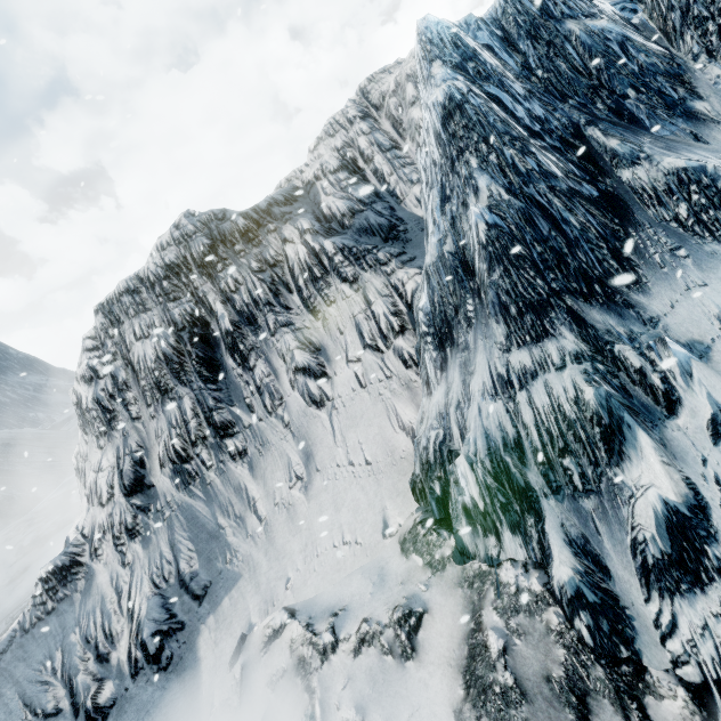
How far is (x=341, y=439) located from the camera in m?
5.65

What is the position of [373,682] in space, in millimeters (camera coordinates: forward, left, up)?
(3140, -110, -2769)

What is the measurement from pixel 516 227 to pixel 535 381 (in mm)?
1762

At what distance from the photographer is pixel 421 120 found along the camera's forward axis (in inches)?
315

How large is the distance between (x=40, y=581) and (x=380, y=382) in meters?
5.84

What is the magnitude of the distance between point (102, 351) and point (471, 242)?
276 inches

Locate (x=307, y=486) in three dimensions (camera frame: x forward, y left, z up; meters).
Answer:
(5.44, 0.79, -1.88)

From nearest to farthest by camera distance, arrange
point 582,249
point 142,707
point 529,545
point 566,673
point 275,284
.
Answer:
point 566,673, point 529,545, point 582,249, point 142,707, point 275,284

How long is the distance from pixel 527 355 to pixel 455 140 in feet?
10.4

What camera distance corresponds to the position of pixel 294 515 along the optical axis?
524 cm

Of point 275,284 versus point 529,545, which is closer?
point 529,545

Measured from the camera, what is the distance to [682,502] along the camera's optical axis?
2.53m

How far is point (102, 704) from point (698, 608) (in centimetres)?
600

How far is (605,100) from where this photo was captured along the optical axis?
15.3 feet

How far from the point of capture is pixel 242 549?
17.1ft

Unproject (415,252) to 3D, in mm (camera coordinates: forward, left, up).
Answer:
(6941, -1047, 2054)

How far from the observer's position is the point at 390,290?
6.43m

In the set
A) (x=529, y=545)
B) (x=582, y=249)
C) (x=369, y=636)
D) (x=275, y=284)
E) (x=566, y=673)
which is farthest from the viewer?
(x=275, y=284)

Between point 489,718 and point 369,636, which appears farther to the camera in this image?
point 369,636

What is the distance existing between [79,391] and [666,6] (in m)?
11.2

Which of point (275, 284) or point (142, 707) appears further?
point (275, 284)

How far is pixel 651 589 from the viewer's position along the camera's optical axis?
2.43 meters

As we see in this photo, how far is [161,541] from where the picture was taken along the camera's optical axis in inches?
216
